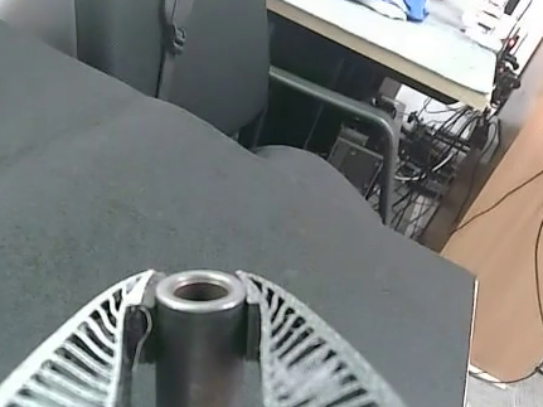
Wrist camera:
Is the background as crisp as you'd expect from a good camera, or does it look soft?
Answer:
Soft and a bit grainy
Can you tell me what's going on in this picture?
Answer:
A gripper with two white ribbed fingers holds a hollow metal cylinder over a dark grey table, with a chair, another table and tangled cables in the background.
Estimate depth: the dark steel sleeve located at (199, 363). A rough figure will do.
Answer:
12 cm
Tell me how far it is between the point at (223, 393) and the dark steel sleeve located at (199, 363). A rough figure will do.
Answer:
1 cm
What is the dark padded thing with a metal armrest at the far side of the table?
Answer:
A chair
